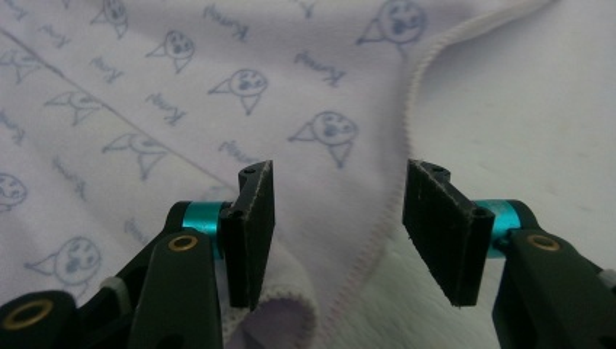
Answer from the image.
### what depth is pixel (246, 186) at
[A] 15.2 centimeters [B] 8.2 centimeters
B

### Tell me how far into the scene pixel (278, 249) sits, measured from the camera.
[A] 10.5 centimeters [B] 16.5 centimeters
A

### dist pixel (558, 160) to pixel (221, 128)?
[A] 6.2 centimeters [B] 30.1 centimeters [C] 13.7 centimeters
C

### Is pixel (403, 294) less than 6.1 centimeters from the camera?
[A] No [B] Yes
A

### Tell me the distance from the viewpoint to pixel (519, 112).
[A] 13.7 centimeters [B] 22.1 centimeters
A

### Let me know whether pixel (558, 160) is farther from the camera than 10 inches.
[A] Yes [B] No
B

